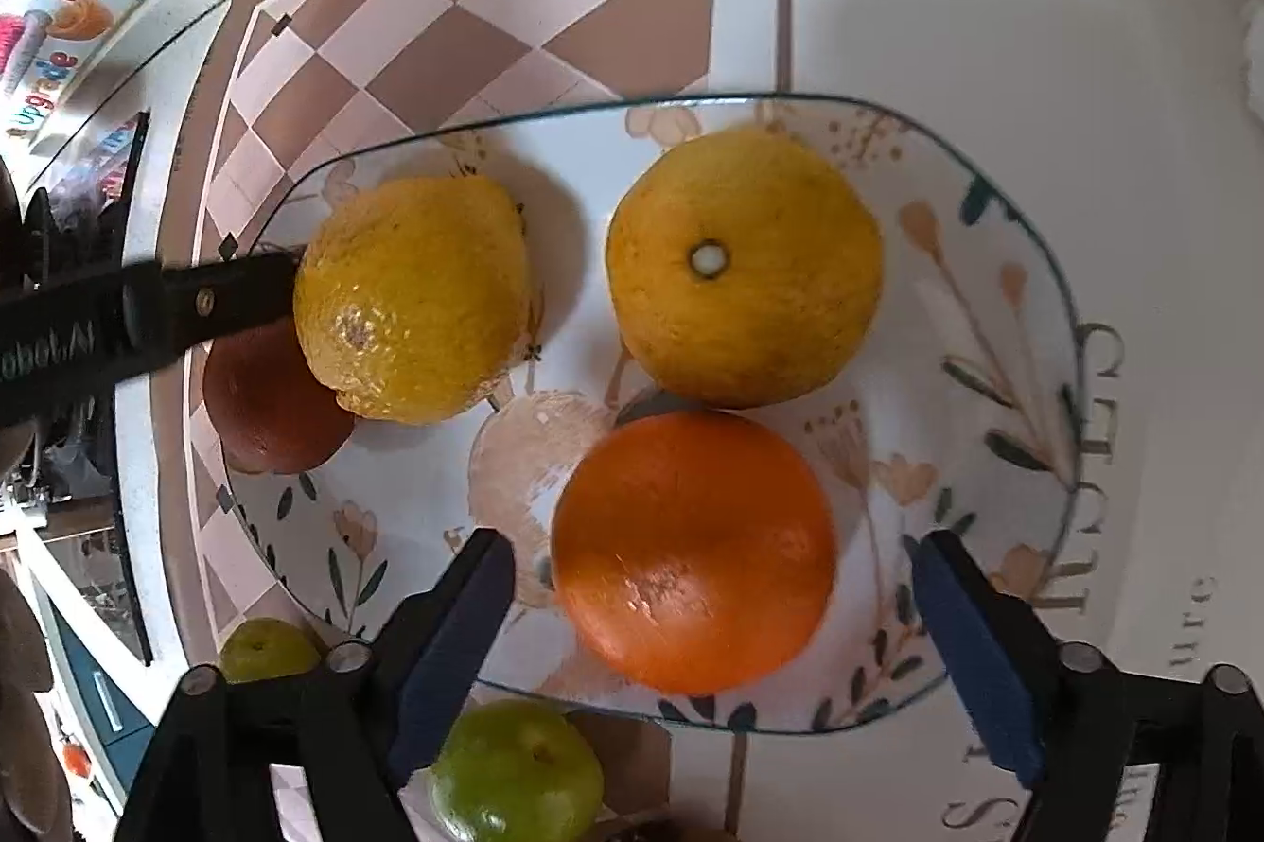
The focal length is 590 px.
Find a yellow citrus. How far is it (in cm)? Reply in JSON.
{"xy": [745, 268], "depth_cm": 9.4}
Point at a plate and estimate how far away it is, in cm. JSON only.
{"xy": [1019, 268], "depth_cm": 11.9}
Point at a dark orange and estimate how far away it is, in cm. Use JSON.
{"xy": [276, 405], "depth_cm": 12.8}
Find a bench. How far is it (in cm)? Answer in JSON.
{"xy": [1047, 22], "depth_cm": 13.6}
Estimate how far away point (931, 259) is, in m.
0.133
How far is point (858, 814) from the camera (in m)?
0.153
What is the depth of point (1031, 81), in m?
0.139
